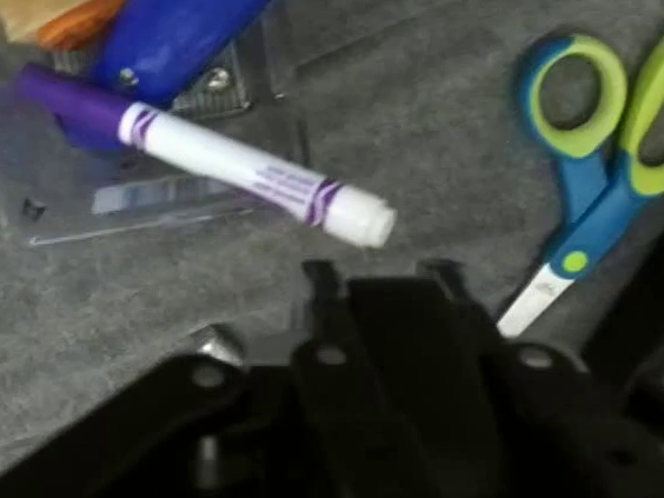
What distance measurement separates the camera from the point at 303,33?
34.2cm

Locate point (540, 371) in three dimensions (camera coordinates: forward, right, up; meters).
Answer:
(0.128, 0.030, -0.018)

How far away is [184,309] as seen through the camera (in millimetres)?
392

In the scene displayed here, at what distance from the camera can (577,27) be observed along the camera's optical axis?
0.356 metres

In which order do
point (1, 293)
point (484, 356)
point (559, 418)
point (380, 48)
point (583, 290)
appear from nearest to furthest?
point (559, 418) < point (484, 356) < point (380, 48) < point (1, 293) < point (583, 290)

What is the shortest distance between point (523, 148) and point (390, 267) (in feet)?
0.253

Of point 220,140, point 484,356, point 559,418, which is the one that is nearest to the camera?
point 559,418

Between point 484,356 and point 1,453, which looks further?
point 1,453

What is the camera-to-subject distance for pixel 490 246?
0.398 metres

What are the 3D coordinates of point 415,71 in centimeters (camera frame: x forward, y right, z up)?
(35.6, 3.3, 7.2)

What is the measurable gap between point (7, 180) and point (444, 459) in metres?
0.288

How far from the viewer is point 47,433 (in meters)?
0.412

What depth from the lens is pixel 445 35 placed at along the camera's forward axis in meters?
0.351

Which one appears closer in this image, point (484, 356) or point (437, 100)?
point (484, 356)

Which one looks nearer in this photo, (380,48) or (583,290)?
(380,48)

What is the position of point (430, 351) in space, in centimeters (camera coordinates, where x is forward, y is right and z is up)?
(13.6, 1.5, -1.6)

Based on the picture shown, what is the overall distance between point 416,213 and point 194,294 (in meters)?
0.106

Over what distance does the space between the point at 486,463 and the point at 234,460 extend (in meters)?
0.033

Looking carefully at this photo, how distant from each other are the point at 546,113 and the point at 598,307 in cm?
10.3

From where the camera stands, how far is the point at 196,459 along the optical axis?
108 mm

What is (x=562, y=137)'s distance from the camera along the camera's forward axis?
1.206 feet

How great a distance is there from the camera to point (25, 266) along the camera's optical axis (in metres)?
0.371

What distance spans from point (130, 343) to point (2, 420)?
7.7 centimetres
